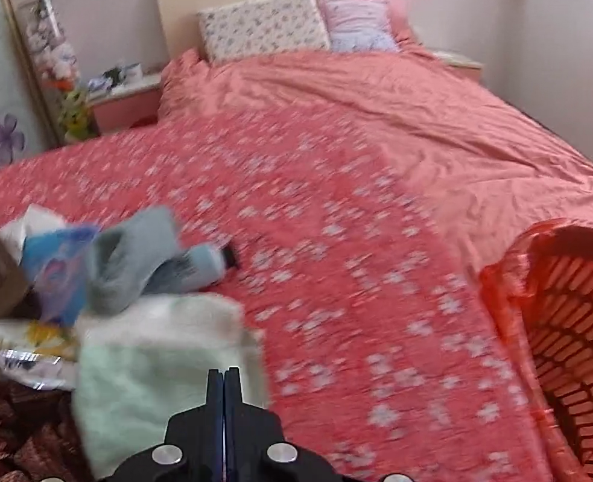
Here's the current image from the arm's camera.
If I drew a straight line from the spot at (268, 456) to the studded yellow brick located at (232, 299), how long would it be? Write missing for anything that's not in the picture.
missing

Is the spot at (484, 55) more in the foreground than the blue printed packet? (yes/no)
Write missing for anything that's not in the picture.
No

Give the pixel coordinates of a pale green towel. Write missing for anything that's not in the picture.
(160, 378)

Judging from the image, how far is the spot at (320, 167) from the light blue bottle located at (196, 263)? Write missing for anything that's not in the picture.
161 millimetres

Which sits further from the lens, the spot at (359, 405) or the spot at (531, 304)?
The spot at (531, 304), by depth.

